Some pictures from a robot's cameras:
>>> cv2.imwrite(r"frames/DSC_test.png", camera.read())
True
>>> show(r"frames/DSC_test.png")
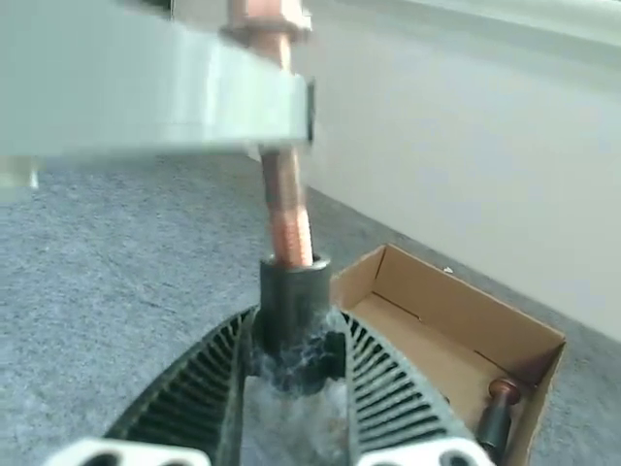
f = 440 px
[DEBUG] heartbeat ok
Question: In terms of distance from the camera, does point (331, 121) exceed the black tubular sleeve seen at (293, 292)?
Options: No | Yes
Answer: Yes

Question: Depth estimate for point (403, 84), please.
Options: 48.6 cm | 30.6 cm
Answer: 48.6 cm

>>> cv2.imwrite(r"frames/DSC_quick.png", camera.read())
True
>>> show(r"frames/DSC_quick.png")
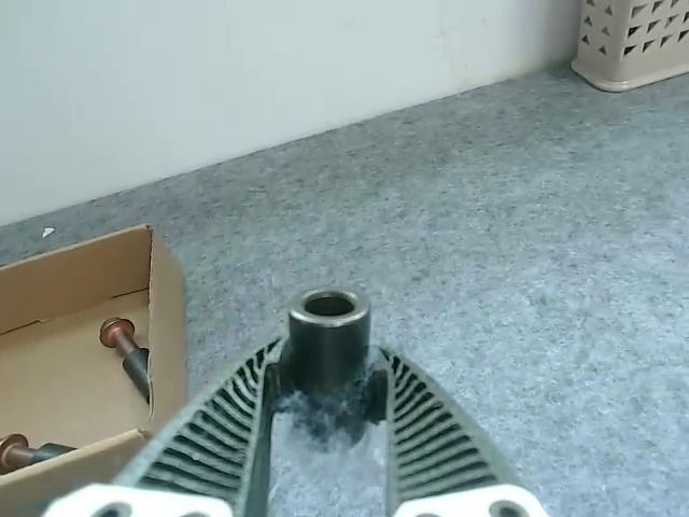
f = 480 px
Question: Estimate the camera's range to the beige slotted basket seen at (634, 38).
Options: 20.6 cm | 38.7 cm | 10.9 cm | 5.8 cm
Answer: 38.7 cm

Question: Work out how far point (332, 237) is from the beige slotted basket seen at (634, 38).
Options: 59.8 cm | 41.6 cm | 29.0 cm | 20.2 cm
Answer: 29.0 cm

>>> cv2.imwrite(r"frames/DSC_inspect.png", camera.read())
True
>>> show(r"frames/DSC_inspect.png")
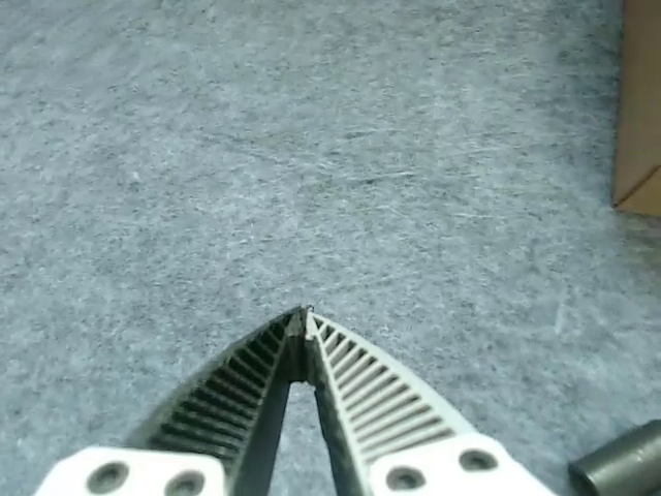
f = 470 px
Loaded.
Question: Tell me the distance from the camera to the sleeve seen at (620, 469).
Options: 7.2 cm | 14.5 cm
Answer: 14.5 cm

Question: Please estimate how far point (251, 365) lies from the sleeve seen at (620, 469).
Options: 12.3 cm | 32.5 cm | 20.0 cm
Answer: 12.3 cm

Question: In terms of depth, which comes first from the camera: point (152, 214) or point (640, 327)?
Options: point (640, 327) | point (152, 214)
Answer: point (640, 327)

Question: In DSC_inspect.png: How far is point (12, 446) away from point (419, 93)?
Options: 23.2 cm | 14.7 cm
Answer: 23.2 cm

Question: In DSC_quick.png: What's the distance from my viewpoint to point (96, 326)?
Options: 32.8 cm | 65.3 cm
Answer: 32.8 cm

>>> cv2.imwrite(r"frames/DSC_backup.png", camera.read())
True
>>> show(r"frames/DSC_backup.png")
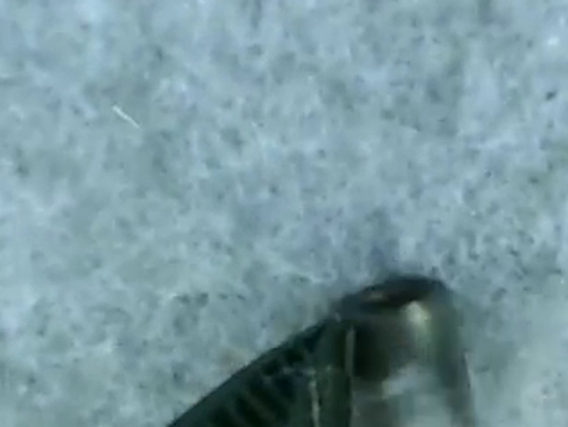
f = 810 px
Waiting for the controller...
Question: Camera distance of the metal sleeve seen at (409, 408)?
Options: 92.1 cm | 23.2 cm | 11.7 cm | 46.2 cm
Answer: 11.7 cm

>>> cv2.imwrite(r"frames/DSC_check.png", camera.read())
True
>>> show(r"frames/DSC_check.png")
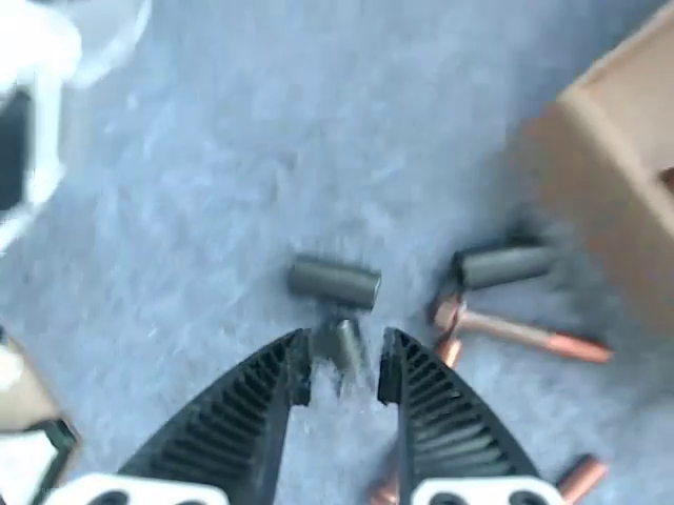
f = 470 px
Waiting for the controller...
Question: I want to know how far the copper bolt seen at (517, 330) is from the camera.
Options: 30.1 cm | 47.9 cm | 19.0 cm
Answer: 19.0 cm

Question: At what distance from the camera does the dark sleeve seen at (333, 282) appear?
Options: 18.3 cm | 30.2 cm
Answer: 18.3 cm

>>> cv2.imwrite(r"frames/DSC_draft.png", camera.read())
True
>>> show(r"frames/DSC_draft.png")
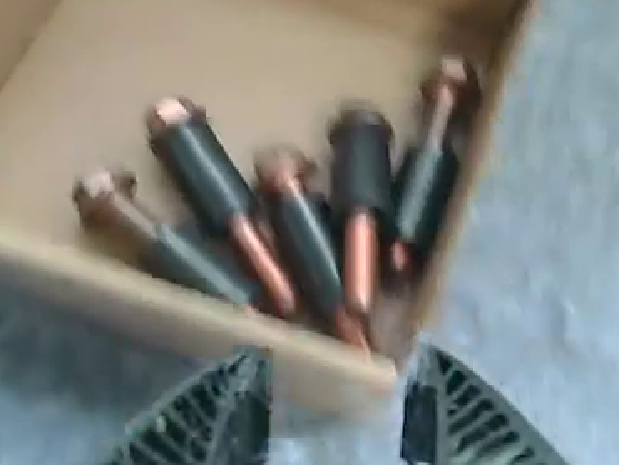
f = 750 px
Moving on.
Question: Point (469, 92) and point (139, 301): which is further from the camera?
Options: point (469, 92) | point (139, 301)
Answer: point (469, 92)

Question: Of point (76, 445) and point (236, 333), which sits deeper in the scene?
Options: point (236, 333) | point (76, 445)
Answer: point (76, 445)

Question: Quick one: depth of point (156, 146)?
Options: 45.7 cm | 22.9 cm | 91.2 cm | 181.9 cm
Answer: 22.9 cm

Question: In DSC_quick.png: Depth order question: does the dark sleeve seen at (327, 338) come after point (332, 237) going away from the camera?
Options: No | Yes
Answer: No

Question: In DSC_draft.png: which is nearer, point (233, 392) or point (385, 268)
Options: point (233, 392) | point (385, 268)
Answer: point (233, 392)

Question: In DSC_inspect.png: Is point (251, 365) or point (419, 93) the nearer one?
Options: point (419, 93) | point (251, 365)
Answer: point (251, 365)

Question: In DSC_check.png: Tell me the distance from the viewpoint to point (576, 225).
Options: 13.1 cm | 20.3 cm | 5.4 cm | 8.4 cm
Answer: 20.3 cm

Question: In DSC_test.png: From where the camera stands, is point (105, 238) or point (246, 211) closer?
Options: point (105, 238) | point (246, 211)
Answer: point (105, 238)

